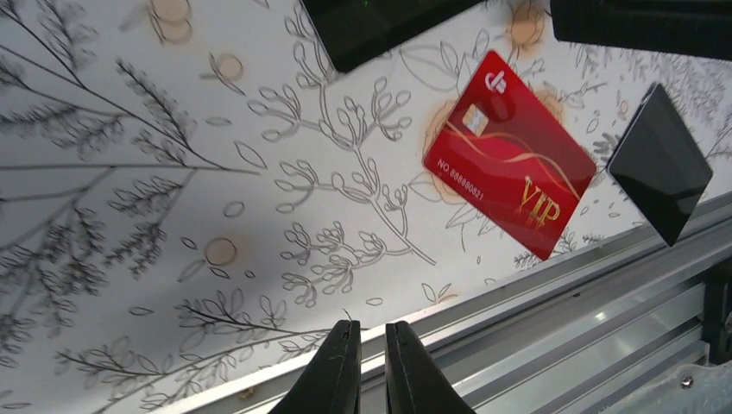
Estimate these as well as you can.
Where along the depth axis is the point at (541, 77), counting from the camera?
0.156 m
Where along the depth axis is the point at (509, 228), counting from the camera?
0.163 m
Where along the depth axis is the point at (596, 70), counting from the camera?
0.169 m
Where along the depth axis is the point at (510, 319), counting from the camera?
0.174 m
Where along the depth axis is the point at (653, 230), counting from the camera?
0.207 m
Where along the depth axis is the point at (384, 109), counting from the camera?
0.129 m
